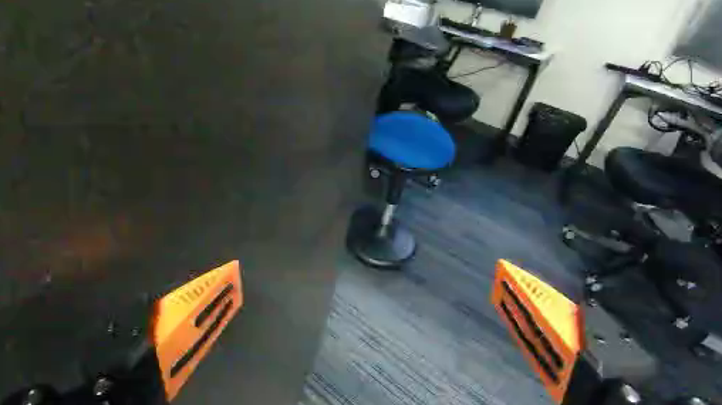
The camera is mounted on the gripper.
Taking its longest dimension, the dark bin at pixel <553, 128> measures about 43 centimeters.
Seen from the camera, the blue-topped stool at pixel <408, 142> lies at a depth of 116 centimeters.
